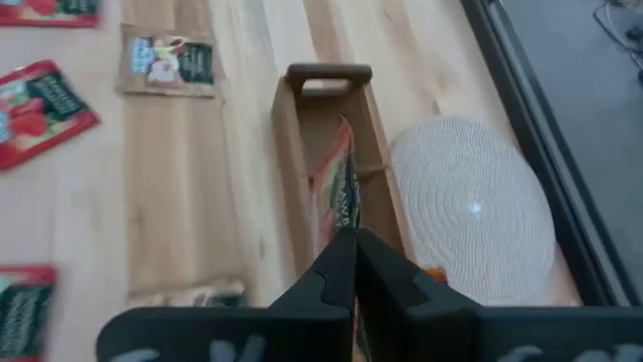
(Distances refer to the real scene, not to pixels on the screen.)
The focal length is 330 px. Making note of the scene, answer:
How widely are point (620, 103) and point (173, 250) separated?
278.1cm

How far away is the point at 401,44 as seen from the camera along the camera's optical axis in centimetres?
37.7

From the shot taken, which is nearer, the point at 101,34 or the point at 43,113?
the point at 43,113

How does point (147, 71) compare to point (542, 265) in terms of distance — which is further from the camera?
point (542, 265)

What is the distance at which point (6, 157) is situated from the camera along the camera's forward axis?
0.224m

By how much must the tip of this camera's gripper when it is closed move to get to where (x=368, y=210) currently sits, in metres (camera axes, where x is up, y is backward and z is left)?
(-0.005, -0.172, -0.028)

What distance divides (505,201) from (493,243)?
0.167ft

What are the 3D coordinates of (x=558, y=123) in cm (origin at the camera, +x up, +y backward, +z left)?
(34.5, -184.4, -134.2)

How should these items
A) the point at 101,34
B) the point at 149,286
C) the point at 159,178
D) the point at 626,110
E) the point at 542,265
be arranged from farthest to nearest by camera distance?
1. the point at 626,110
2. the point at 542,265
3. the point at 101,34
4. the point at 159,178
5. the point at 149,286

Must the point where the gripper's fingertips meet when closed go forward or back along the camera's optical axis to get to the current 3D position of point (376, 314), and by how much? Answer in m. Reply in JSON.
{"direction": "back", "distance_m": 0.032}

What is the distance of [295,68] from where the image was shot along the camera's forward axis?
0.251 metres

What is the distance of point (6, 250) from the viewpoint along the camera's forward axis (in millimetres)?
210

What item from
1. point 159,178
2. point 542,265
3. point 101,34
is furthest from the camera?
point 542,265

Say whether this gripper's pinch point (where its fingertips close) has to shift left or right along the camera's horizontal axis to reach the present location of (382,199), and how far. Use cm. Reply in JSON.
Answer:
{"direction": "right", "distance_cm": 3.7}

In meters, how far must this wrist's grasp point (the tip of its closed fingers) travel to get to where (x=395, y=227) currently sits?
0.146

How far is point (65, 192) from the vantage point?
231 millimetres

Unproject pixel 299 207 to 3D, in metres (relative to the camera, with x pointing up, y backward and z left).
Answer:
(-0.017, -0.238, 0.017)

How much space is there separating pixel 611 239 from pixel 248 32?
2080 mm

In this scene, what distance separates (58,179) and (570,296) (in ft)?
1.528

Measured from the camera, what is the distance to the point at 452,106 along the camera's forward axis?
368 millimetres

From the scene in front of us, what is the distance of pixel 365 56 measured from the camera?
13.98 inches

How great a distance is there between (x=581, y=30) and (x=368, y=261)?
9.725ft

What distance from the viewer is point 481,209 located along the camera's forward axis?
32.2 centimetres

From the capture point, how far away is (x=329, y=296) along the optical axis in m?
0.063

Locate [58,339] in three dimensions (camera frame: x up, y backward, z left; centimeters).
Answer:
(-9.8, -20.3, 16.6)

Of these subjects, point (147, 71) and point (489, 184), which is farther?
point (489, 184)

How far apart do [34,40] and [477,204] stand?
0.412 m
